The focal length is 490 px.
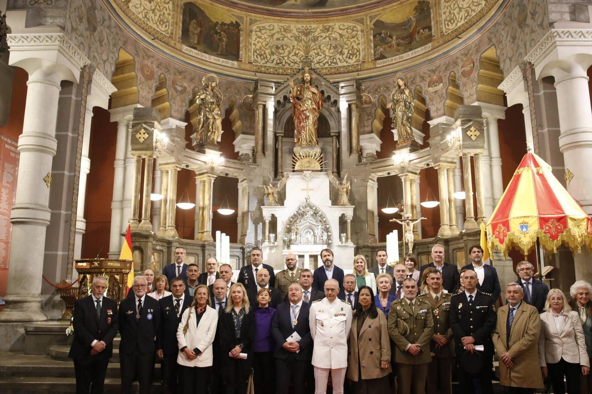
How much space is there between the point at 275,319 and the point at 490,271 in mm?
2543

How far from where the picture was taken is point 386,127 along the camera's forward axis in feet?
52.1

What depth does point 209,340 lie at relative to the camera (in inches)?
188

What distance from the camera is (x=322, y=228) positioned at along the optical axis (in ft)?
44.4

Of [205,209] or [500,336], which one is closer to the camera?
[500,336]

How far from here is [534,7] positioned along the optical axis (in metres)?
8.89

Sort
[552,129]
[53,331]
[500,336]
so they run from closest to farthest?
[500,336] → [53,331] → [552,129]

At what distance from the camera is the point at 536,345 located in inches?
172

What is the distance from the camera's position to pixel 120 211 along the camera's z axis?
41.4 feet

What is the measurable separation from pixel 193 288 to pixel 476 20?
995cm

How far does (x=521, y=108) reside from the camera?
1305cm

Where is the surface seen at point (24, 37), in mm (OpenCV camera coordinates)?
(-4655, -2745, 8501)

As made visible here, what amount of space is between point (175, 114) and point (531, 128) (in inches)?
366

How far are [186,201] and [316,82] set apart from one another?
215 inches

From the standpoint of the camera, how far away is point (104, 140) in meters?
14.0

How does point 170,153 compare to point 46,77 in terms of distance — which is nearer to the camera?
point 46,77

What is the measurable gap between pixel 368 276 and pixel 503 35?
7.07 metres

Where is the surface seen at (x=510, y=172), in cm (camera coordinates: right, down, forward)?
(558, -65, 1263)

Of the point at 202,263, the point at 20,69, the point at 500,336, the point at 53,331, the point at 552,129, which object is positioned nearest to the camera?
the point at 500,336

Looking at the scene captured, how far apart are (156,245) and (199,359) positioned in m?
7.79

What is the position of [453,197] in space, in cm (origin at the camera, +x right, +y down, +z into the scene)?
(395, 0, 1225)

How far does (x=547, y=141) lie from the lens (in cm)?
824
